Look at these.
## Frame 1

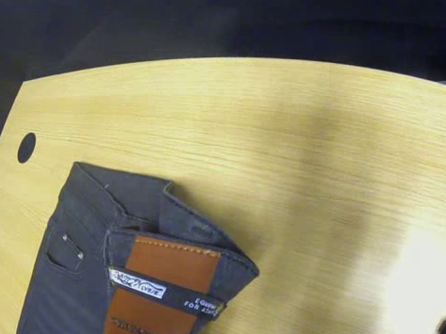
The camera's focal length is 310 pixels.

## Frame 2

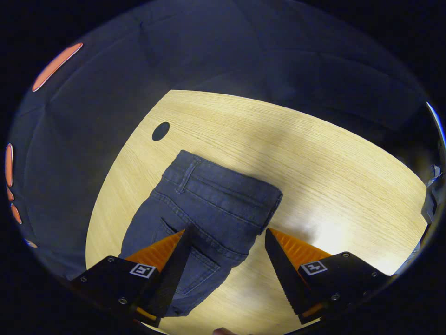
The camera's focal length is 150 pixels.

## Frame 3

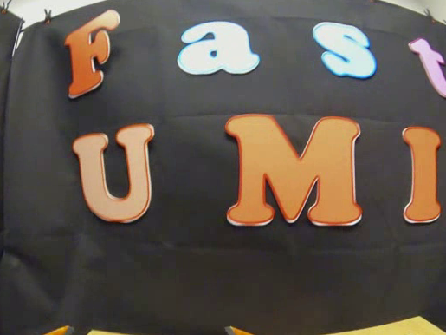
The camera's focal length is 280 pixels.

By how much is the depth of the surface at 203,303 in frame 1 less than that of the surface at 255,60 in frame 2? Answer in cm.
22.9

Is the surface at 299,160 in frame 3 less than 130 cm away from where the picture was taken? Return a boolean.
true

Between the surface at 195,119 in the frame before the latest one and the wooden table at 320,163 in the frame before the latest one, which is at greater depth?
surface at 195,119 in the frame before the latest one

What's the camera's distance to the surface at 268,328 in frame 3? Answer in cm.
57.6

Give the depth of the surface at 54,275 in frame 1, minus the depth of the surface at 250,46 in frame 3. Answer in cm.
-39.3

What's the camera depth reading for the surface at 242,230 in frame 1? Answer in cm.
20.3

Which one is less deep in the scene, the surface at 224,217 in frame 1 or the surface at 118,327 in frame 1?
surface at 118,327 in frame 1

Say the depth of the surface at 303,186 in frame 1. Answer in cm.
19.6

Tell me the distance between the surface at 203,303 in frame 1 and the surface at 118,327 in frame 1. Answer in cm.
4.3

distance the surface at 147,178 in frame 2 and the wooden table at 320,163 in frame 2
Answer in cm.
30.8

